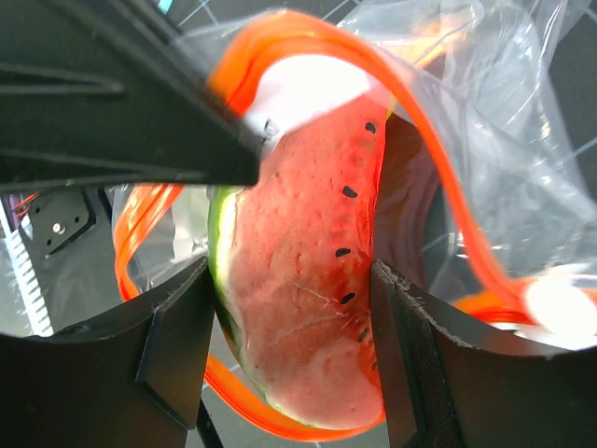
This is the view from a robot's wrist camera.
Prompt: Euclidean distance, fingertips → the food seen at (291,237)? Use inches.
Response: Distance is 1.7 inches.

